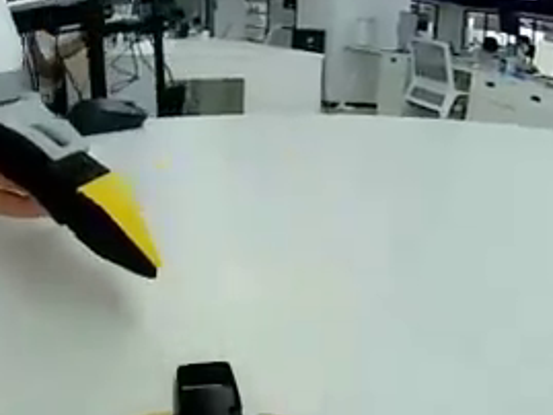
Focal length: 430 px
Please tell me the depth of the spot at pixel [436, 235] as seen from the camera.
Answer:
27 centimetres.
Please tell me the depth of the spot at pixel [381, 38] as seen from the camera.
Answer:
417 centimetres.
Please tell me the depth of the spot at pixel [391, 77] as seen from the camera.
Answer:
360 centimetres.
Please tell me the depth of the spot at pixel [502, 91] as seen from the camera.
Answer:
249 centimetres.
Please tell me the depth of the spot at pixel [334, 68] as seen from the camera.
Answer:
445 centimetres.
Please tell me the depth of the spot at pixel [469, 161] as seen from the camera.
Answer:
45 centimetres.
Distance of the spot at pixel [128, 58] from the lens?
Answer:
170 centimetres.
